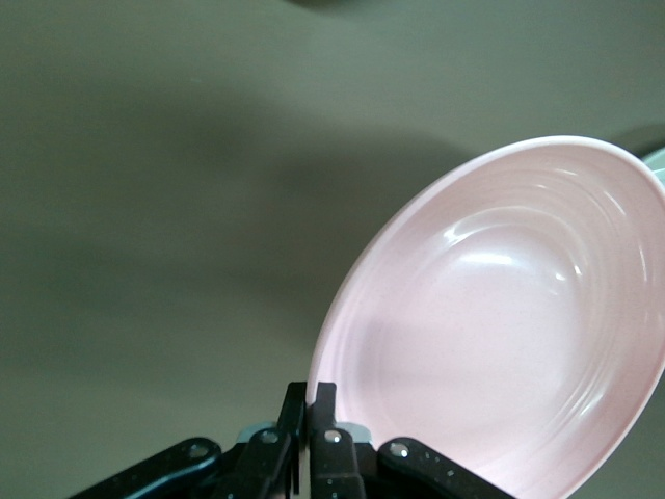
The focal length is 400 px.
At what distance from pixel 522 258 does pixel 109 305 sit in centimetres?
30.2

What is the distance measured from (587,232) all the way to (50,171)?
322 millimetres

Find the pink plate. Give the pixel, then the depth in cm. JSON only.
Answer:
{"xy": [499, 322], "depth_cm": 18.2}

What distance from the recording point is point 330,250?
326 mm

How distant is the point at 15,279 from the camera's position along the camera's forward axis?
29.9 centimetres

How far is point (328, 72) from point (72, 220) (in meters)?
0.21

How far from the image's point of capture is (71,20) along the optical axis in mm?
238

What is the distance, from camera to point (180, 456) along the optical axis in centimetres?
10.6

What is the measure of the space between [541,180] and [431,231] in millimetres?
49

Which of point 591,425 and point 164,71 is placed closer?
point 591,425

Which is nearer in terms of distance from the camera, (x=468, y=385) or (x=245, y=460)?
(x=245, y=460)

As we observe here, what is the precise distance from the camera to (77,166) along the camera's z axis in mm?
272

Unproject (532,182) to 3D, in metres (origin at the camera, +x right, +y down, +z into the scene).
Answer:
(0.078, -0.028, 0.159)

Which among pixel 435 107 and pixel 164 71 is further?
pixel 435 107

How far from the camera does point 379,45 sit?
10.51 inches

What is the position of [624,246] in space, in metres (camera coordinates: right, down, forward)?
(0.126, -0.003, 0.174)

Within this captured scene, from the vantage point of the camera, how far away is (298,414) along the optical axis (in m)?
0.14

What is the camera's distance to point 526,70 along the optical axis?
0.29 m
